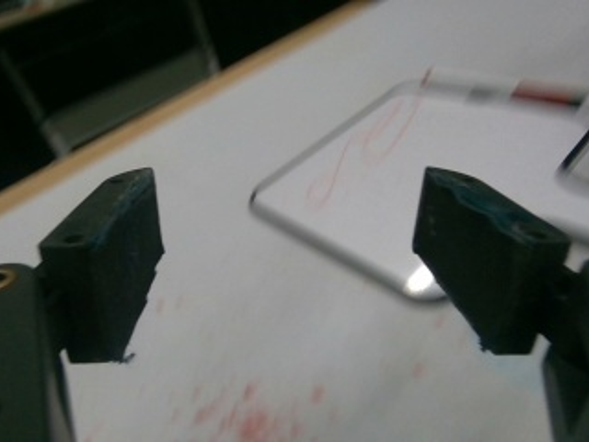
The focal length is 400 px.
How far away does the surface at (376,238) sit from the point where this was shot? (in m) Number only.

0.22

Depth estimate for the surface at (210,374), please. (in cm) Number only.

18

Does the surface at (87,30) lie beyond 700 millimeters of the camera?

Yes.

